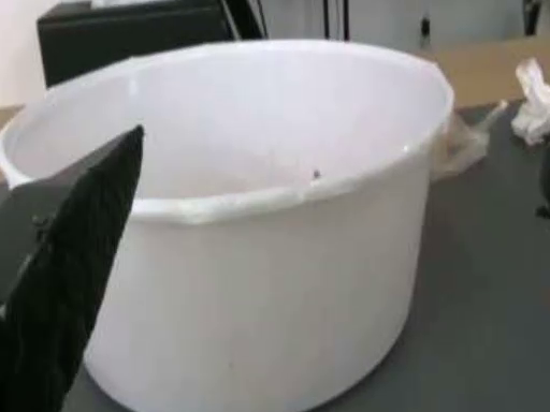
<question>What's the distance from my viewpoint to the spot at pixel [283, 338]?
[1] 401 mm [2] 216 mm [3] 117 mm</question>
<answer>2</answer>
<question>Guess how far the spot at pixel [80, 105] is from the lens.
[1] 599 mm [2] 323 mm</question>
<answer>2</answer>
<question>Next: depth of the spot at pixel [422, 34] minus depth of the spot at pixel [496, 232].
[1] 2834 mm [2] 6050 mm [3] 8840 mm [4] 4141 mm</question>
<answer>1</answer>
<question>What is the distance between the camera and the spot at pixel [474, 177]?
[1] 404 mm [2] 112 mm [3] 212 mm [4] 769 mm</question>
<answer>1</answer>
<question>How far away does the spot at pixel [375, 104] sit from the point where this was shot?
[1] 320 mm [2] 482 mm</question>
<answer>1</answer>
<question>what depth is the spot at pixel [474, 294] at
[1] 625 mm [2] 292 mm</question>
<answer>2</answer>
